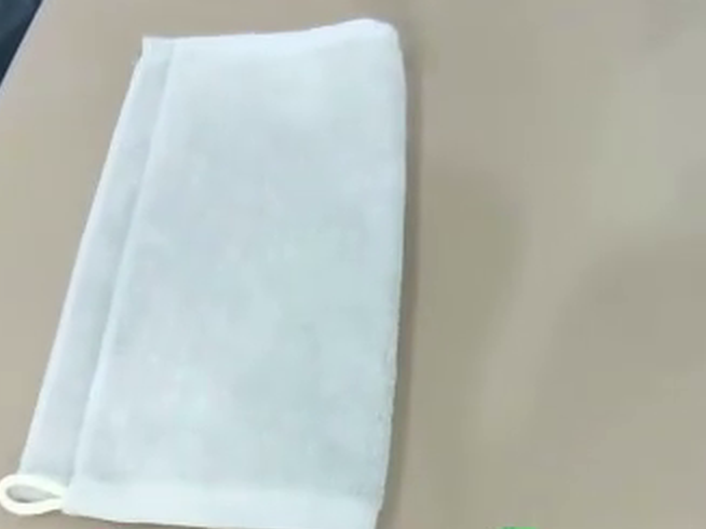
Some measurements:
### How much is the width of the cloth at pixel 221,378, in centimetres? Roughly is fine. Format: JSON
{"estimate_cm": 19}

